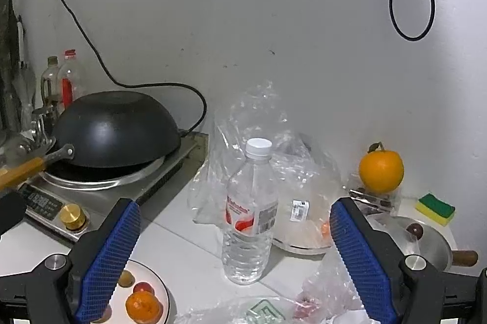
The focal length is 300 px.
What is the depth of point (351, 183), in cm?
65.0
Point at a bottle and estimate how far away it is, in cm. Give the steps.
Pixel: (251, 204)
Opposite edges: (226, 209), (276, 213)
Apparent span = sqrt((276 - 226)**2 + (213 - 209)**2) = 50 px
Real span ~ 6.6 cm
Distance = focal length * real span / apparent span = 300 * 6.6 / 50 = 39.6 cm
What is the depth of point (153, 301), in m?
0.322
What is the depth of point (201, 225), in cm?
54.5
